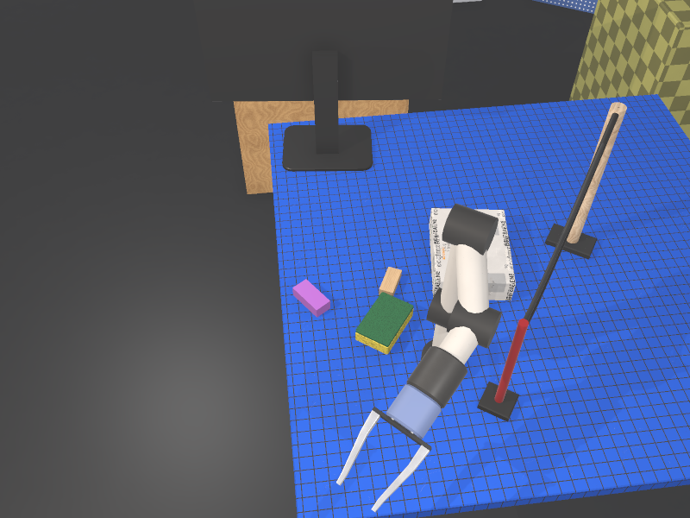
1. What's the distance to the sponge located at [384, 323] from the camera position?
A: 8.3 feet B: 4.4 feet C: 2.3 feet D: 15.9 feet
B
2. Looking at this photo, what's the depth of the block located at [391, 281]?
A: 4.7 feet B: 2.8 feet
A
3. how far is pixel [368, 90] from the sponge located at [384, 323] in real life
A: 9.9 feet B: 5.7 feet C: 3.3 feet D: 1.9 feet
D
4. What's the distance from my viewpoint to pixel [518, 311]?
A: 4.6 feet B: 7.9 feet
A
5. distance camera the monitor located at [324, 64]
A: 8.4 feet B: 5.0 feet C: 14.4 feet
B
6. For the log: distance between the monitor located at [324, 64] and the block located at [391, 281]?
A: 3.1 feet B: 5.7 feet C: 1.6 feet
C
